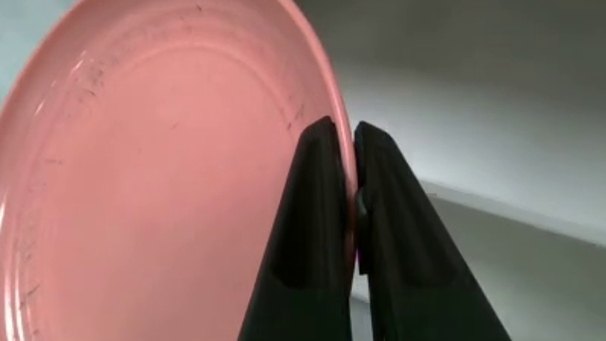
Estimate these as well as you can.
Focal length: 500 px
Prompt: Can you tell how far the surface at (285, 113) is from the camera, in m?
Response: It's about 0.138 metres away.

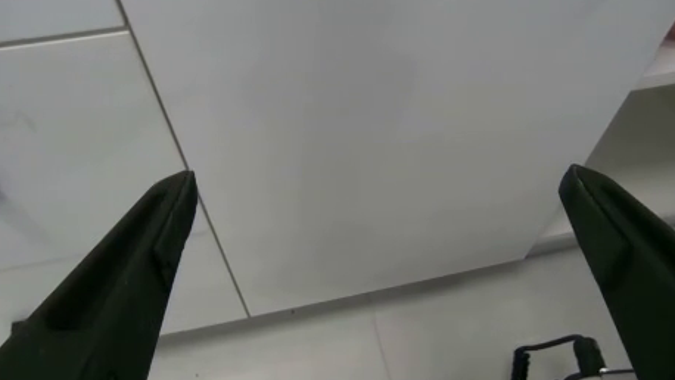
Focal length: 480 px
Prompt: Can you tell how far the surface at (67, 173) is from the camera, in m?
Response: It's about 0.331 metres away.

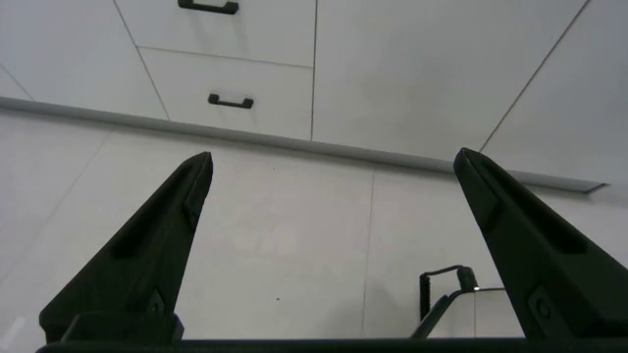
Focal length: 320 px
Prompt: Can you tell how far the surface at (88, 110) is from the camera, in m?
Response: It's about 0.880 metres away.

